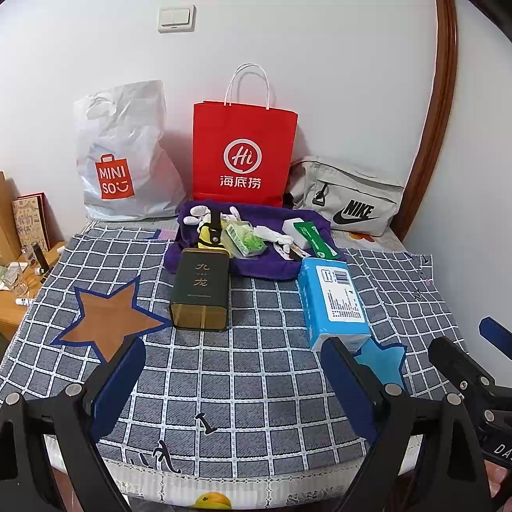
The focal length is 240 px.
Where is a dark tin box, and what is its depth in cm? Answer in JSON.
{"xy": [202, 289], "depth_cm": 33.2}
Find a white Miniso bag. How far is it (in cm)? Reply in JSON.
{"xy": [118, 157], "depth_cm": 40.2}
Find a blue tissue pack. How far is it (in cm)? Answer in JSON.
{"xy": [333, 301], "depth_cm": 34.5}
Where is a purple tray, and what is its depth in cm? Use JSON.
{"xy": [243, 268], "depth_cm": 42.5}
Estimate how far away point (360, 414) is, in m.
0.069
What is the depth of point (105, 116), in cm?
34.3
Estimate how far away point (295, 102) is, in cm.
50.6
